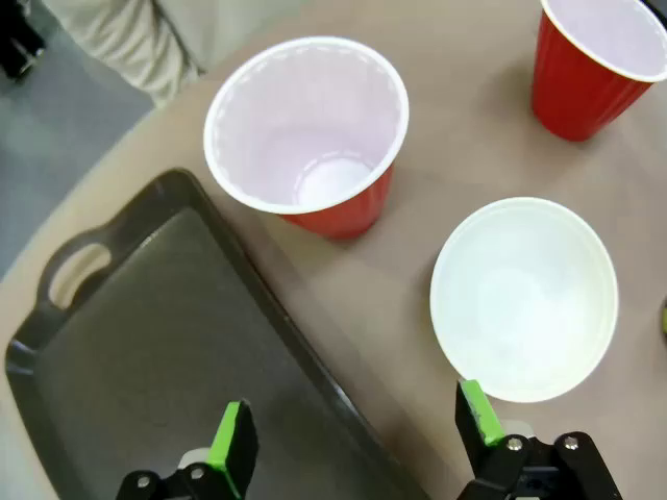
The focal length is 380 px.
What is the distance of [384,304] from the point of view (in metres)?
0.24

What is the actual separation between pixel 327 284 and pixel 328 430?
93 millimetres

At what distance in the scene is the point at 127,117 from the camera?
4.232 feet

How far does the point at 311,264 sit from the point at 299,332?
48 millimetres

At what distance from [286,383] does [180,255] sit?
0.11m

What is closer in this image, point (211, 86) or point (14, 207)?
point (211, 86)

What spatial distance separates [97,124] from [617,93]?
165.4cm

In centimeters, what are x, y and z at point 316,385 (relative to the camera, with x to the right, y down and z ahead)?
(-0.5, 7.8, 22.3)

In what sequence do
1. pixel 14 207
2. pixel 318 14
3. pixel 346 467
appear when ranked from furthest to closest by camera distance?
pixel 14 207 > pixel 318 14 > pixel 346 467

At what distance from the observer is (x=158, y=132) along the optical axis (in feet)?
0.91

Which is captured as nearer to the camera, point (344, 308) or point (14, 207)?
point (344, 308)

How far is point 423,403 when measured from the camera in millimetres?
220

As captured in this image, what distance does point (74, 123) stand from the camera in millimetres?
1319

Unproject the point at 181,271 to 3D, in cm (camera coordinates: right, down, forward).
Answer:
(-9.8, 0.9, 24.6)

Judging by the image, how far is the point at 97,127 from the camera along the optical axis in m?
1.29

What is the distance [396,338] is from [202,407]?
132mm

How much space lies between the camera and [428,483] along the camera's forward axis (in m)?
0.20

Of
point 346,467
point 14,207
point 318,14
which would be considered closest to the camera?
point 346,467

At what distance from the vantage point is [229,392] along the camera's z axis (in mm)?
225

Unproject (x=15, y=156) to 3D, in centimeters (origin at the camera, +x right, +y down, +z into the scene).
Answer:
(-148.7, -48.7, 133.0)

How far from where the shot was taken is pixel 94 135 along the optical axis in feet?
4.22

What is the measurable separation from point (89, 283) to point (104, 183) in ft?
0.27
